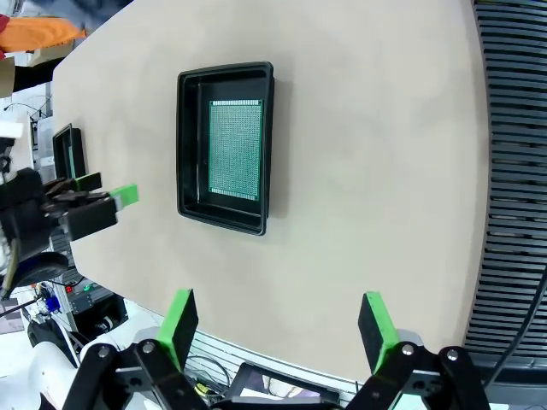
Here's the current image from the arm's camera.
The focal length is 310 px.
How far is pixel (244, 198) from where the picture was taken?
377 millimeters
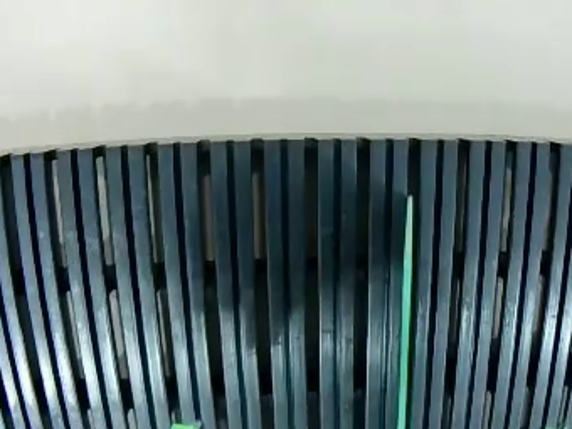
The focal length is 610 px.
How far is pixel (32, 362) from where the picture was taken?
192 millimeters
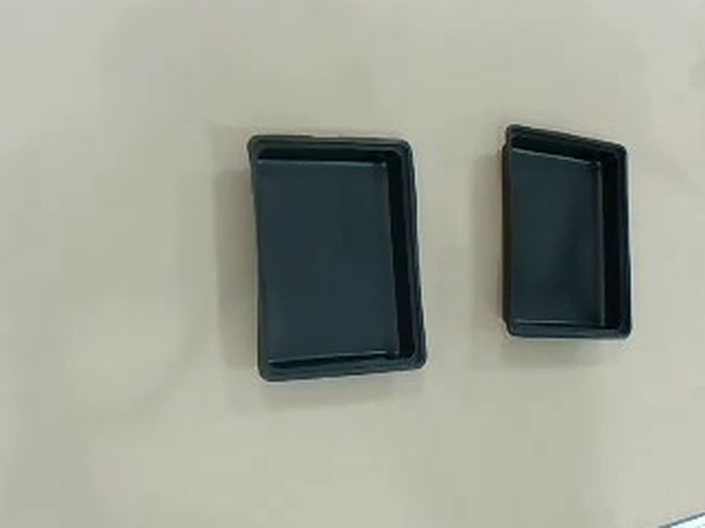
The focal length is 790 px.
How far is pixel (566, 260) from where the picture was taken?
724 millimeters
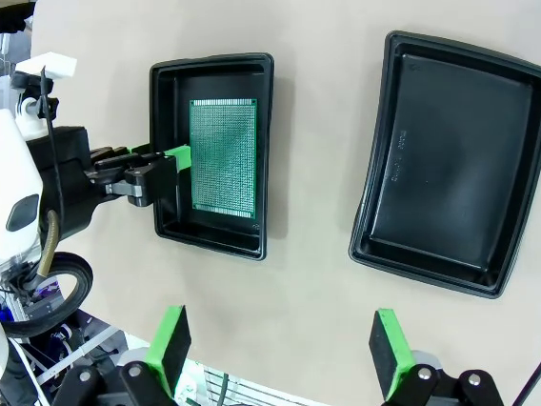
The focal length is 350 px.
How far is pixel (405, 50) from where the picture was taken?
237 millimeters
